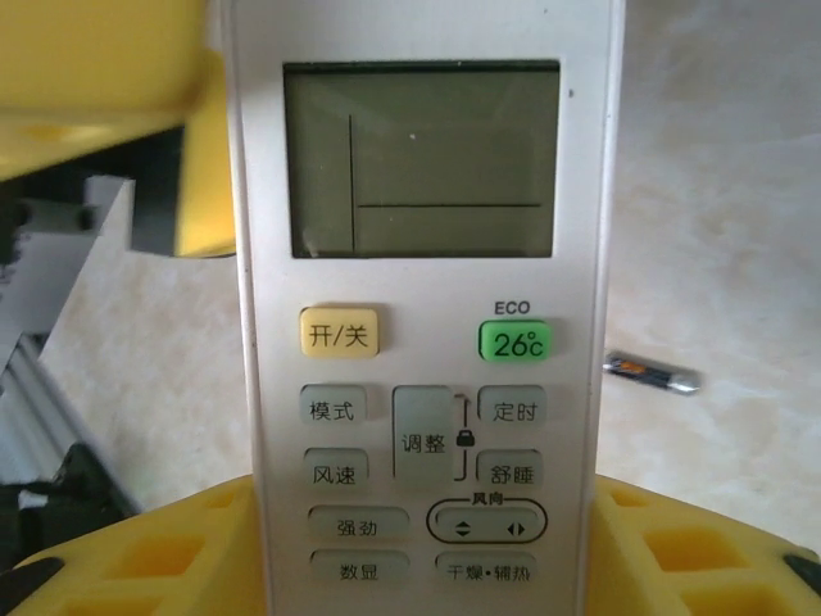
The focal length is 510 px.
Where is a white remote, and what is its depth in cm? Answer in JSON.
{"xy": [423, 144], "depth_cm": 6.8}
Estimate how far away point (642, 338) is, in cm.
25.7
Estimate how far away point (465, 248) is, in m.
0.071
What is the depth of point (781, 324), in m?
0.228
